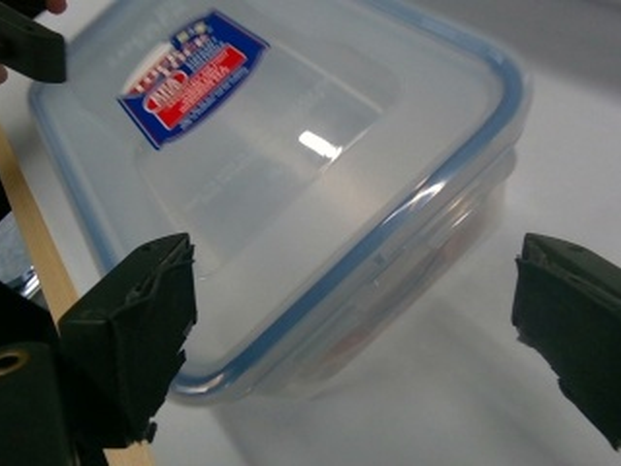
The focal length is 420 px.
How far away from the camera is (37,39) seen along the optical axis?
0.604 feet

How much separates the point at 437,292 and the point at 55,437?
0.431 ft

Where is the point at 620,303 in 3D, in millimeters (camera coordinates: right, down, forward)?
(47, 11, 63)

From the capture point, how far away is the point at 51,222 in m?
0.26

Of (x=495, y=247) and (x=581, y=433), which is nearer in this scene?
(x=581, y=433)

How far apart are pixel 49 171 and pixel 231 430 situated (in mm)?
222

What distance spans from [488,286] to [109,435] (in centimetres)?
12.6

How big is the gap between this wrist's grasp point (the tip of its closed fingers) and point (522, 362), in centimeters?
7.3

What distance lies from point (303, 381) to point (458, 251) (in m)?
0.08

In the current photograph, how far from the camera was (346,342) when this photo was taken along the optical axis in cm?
16.1

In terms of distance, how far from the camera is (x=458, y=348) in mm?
146

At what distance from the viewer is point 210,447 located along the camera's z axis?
0.541ft

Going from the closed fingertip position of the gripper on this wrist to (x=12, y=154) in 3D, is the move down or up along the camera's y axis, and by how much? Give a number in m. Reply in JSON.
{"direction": "up", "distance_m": 0.065}

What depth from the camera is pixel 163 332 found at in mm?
82

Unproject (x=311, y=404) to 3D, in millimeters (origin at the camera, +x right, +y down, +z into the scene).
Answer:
(0, 64, 157)

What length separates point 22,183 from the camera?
0.29 m

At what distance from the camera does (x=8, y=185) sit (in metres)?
0.30

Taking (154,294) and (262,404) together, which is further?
(262,404)

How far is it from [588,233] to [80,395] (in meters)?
0.16

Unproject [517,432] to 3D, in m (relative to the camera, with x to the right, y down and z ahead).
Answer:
(0.064, 0.062, 0.129)

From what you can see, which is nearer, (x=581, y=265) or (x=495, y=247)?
(x=581, y=265)

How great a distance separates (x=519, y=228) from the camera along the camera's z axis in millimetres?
154

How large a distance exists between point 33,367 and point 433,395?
12.1 centimetres

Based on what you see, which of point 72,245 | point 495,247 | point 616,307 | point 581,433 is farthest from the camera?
point 72,245

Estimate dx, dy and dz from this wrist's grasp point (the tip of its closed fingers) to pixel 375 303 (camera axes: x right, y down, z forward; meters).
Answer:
(0.014, 0.021, 0.050)

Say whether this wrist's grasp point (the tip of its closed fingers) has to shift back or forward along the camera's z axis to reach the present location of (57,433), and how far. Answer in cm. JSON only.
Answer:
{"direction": "back", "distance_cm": 6.2}

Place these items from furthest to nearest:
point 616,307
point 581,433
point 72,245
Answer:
point 72,245 > point 581,433 > point 616,307
